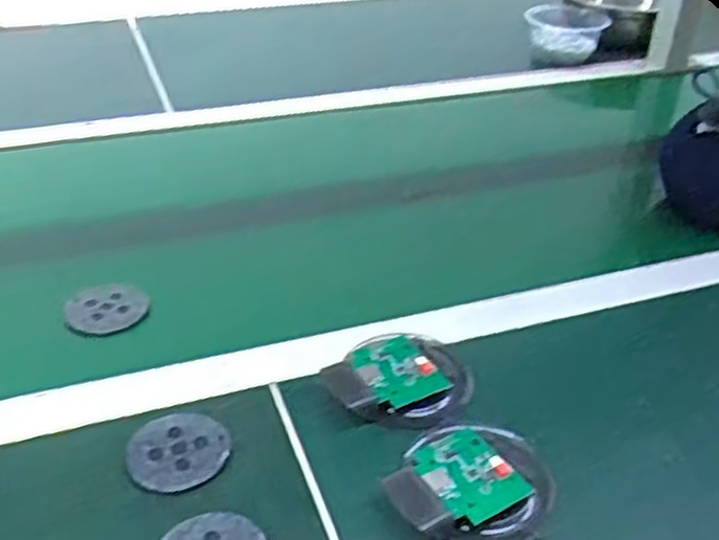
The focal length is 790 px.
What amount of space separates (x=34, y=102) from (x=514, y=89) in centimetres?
70.0

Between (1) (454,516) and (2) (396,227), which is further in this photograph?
(2) (396,227)

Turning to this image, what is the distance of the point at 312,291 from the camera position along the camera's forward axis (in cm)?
100.9

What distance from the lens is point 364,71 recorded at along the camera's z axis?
1.29 m

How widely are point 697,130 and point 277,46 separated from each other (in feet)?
2.73

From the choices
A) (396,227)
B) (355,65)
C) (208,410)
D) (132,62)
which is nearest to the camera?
(208,410)

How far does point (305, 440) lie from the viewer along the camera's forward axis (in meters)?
0.50

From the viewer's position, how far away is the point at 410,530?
0.44 metres

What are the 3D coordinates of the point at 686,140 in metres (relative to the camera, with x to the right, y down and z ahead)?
(0.307, -0.121, 0.737)

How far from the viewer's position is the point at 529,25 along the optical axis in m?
1.04

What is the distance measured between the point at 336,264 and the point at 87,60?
51.4 cm

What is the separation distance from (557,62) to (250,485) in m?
0.74

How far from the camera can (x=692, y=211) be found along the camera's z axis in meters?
0.74

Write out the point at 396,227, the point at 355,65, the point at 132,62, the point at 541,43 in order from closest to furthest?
the point at 396,227 → the point at 541,43 → the point at 132,62 → the point at 355,65

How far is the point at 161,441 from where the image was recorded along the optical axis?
0.50 metres

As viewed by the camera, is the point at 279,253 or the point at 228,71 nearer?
the point at 279,253

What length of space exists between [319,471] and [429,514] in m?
0.08

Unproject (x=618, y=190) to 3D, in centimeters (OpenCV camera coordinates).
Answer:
(30.0, -9.2, 91.0)

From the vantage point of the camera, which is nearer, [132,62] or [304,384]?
[304,384]

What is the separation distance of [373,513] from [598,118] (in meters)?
0.76

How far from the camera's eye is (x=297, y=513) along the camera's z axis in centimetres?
46.5

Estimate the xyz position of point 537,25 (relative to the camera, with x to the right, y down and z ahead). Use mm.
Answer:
(236, -325, 1042)

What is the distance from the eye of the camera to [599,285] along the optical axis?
64.2 cm
